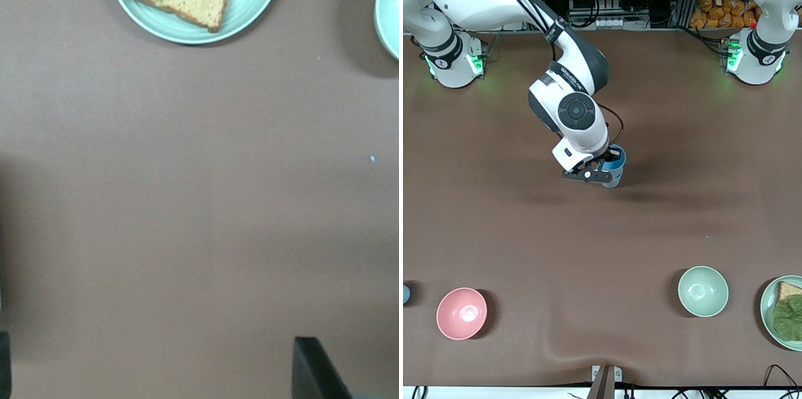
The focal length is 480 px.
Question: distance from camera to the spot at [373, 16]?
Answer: 54.5 centimeters

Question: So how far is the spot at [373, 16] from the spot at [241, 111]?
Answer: 18.3 centimeters

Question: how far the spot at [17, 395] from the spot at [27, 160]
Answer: 32.1 centimeters

